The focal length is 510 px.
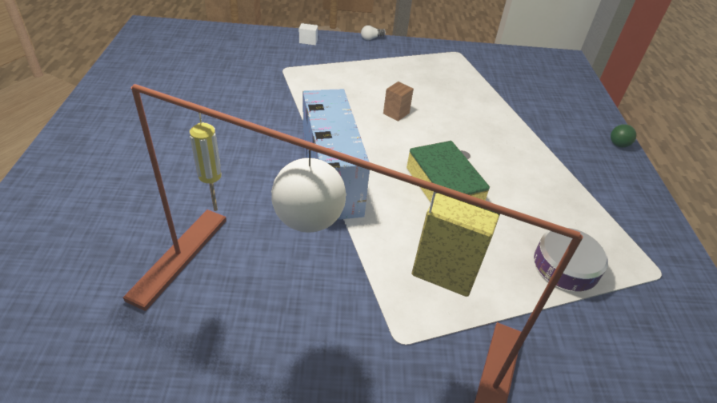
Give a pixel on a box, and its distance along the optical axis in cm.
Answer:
(338, 135), 68.1 cm

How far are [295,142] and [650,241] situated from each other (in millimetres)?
561

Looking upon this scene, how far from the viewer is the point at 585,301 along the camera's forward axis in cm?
63.6

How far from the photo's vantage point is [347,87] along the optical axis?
0.950 meters

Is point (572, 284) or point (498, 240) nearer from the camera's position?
point (572, 284)

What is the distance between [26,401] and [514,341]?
50.7 centimetres

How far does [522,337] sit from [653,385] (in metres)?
0.215

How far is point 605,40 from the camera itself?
1731 mm

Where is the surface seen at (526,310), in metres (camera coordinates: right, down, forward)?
(0.203, 0.132, 0.616)

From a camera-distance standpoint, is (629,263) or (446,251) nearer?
(446,251)

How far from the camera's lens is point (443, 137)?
858 mm

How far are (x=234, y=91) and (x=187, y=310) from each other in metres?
0.465

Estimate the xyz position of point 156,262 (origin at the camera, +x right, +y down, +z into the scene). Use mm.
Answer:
(-244, 74, 615)

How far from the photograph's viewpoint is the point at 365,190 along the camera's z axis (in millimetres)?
673

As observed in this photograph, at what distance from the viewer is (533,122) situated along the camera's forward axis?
0.915 metres

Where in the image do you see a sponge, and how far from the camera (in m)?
(454, 244), 0.424 m

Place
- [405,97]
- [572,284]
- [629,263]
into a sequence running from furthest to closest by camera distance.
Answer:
[405,97], [629,263], [572,284]

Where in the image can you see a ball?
(308,195)

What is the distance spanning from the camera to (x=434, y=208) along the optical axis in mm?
418

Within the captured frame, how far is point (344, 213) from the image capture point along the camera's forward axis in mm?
694

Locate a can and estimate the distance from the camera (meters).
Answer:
[580, 265], 0.628 meters
